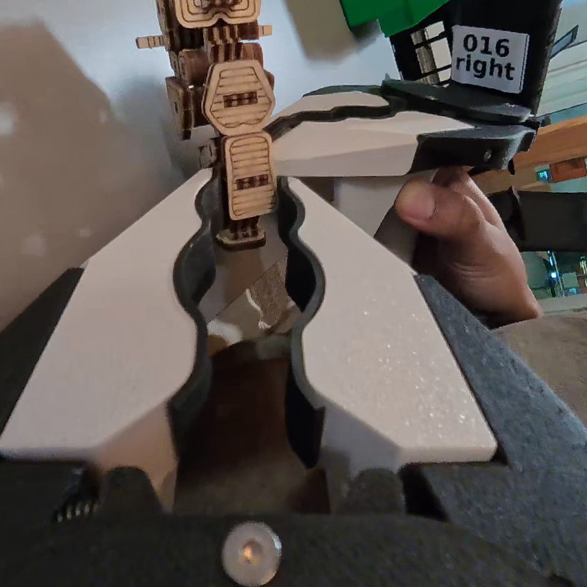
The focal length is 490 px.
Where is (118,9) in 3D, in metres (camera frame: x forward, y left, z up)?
(0.144, 0.058, 0.094)

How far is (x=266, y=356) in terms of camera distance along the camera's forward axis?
19.5cm

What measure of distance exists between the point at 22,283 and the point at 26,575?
0.072 metres

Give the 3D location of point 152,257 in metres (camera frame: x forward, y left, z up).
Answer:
(0.096, 0.029, 0.008)

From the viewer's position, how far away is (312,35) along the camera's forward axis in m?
0.307

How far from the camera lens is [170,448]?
0.238ft

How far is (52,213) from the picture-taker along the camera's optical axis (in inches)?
4.55

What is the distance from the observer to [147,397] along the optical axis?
0.072m

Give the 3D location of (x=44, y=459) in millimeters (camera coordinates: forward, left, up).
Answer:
(65, 33, -21)

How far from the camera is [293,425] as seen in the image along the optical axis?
0.302ft

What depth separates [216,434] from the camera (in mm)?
179

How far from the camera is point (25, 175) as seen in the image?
109 millimetres

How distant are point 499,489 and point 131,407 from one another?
49 mm

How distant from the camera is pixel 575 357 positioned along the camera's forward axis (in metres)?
0.246
